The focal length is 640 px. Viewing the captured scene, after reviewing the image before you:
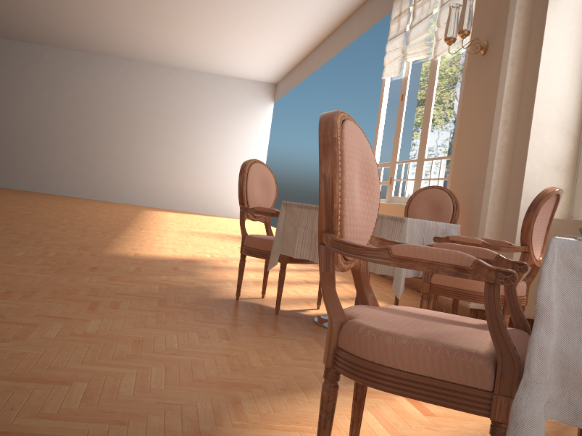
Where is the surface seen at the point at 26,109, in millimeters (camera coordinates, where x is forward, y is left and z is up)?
(17242, 7212, 2953)

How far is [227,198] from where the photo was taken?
725 inches

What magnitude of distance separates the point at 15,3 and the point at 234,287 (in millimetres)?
11076

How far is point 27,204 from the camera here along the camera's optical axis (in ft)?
36.9

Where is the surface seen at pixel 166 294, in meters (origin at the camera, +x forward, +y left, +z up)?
(4.00, 0.78, -0.48)

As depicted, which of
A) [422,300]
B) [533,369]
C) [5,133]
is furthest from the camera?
[5,133]

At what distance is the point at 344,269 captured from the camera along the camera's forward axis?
1656mm

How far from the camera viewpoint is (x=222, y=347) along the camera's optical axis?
2843 mm

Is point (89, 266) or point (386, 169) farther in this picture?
point (386, 169)

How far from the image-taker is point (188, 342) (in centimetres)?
284

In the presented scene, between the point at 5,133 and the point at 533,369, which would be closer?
the point at 533,369

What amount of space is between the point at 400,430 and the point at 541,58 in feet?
9.72

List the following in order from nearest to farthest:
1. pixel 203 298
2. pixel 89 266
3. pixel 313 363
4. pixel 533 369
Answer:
1. pixel 533 369
2. pixel 313 363
3. pixel 203 298
4. pixel 89 266

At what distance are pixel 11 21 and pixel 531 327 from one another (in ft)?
47.1

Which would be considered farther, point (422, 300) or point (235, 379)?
point (422, 300)

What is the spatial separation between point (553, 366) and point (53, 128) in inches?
706

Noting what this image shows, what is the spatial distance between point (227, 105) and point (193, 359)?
53.2ft

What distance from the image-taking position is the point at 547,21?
13.6 feet

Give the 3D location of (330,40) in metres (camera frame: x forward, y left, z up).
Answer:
(12.32, -0.75, 3.41)

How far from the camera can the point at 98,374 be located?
7.24ft

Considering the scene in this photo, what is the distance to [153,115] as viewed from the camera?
58.7 feet

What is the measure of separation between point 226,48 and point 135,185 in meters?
5.19

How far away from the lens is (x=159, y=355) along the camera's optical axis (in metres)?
2.55
